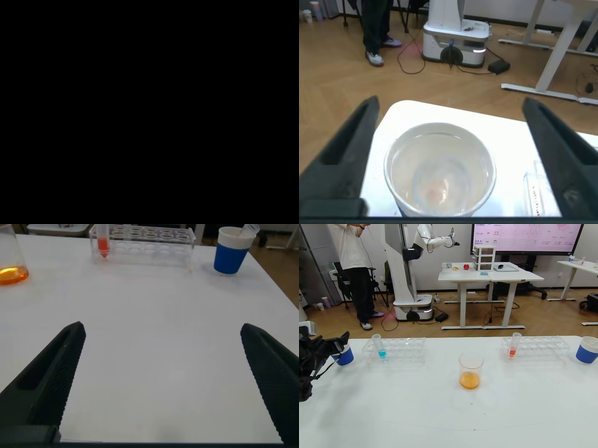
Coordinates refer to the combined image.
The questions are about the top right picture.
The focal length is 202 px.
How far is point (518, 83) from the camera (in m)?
1.691
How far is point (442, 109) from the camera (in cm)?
31.5
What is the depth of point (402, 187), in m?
0.127
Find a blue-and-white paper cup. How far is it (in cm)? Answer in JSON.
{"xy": [440, 168], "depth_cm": 14.8}
